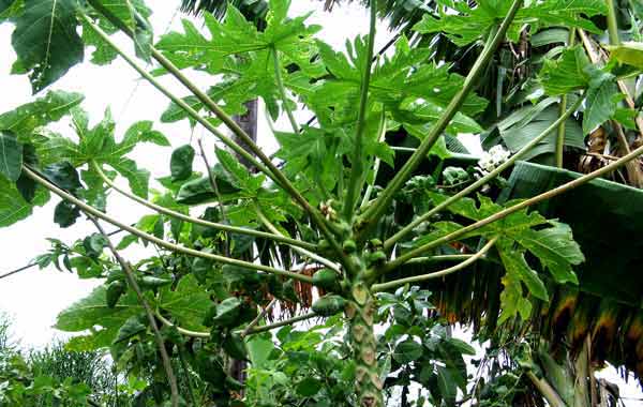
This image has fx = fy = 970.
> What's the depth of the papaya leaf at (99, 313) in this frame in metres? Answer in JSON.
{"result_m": 2.88}
